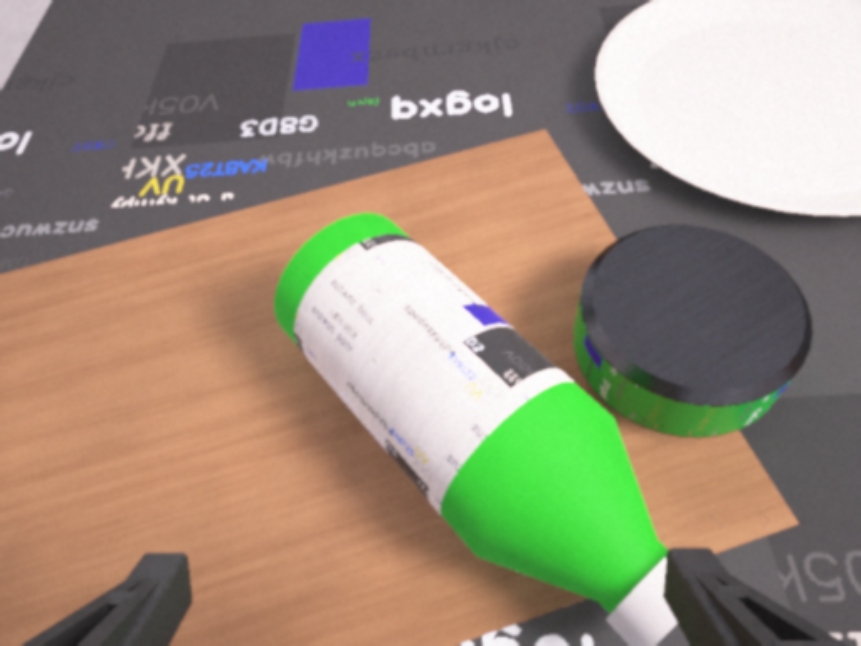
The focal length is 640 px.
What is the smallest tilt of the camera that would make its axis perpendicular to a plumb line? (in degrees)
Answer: ~55°
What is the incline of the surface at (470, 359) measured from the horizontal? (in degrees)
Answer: ~3°
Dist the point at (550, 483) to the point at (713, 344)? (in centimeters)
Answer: ~9.3 centimetres
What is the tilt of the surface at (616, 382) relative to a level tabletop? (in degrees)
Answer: ~90°
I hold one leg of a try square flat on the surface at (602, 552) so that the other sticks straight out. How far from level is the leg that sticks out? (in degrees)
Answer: ~54°
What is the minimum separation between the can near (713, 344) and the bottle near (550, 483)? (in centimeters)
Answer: ~1.9 centimetres
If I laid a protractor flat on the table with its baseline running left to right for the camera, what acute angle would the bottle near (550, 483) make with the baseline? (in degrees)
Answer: ~51°
